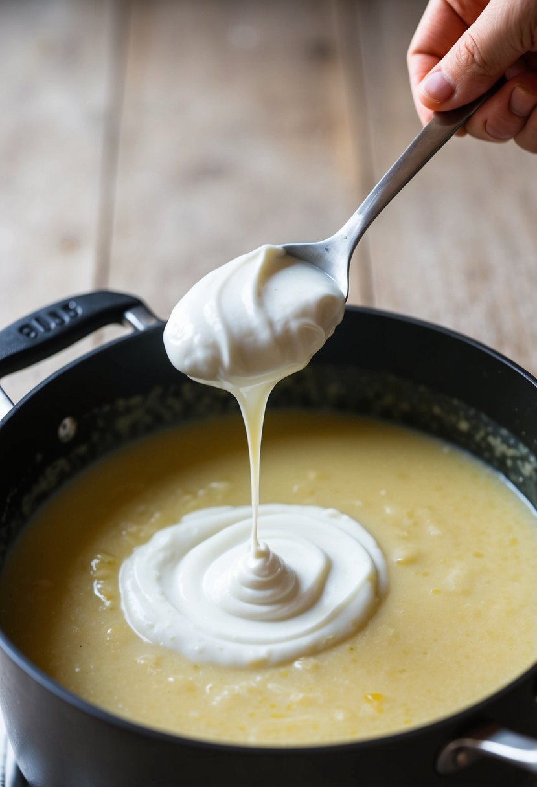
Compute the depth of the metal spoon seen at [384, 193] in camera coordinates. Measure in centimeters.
64 centimeters.

